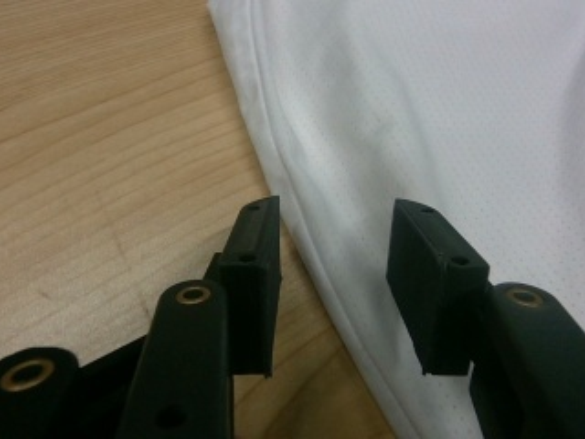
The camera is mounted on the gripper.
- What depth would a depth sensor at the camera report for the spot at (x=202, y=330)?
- 6.1 centimetres
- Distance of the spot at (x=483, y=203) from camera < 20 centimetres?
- yep
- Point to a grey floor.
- no grey floor visible
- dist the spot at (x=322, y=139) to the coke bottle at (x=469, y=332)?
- coke bottle not found
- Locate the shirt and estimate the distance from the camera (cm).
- (x=505, y=117), 14.5 centimetres
